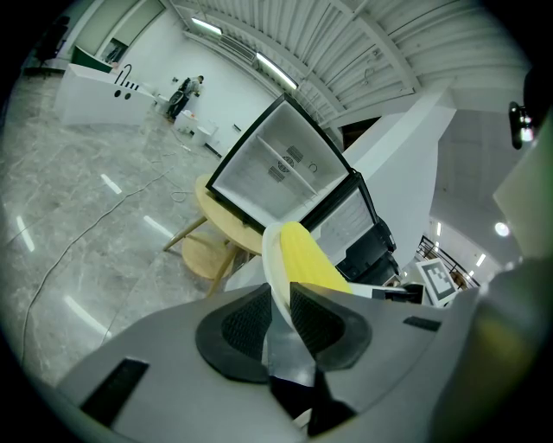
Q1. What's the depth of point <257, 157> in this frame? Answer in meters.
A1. 0.628 meters.

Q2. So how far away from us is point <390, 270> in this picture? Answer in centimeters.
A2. 139.1 centimeters.

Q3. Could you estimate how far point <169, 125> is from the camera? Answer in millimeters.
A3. 2261 millimeters.

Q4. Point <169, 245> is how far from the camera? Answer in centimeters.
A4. 77.9 centimeters.

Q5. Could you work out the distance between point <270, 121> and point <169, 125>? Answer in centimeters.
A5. 379.1 centimeters.

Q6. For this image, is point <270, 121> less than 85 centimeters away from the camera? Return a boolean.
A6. True

